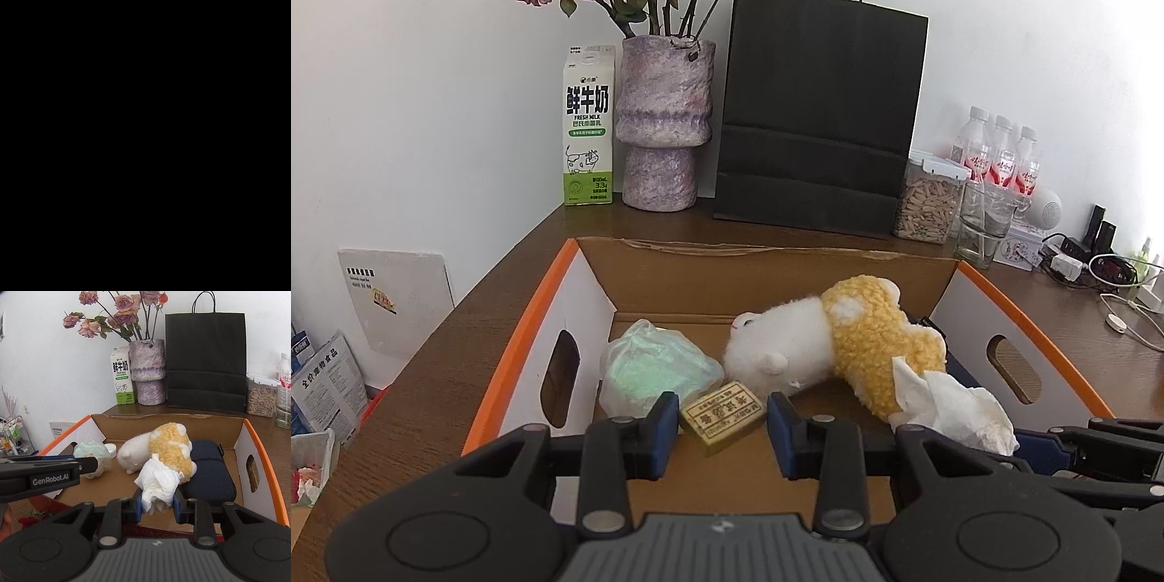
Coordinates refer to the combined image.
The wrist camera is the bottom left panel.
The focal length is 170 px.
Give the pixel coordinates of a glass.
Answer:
(286, 407)

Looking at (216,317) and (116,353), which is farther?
(116,353)

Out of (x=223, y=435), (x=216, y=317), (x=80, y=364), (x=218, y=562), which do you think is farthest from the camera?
(x=80, y=364)

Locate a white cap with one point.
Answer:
(110, 449)

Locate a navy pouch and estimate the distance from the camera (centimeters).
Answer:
[209, 467], 21.9 centimeters

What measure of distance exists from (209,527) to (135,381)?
0.569 meters

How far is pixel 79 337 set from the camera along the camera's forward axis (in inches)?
27.96

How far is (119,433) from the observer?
1.208 feet

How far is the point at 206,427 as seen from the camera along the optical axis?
297mm

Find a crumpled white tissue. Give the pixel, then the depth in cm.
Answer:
(160, 483), 12.2 cm

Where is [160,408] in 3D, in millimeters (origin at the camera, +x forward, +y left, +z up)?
(568, -52, 96)

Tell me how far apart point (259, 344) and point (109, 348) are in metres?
0.615

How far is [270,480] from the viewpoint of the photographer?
13.4 cm

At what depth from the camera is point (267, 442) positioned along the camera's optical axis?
0.311 meters

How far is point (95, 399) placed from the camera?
33.52 inches

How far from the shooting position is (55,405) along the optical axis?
1.029 m

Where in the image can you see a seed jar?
(260, 396)

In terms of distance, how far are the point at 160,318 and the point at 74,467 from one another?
617 mm

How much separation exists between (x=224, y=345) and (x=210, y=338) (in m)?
0.049

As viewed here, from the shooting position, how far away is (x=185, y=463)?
0.639ft

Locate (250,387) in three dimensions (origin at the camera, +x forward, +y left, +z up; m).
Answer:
(0.420, -0.312, 0.158)

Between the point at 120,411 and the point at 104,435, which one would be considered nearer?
the point at 104,435
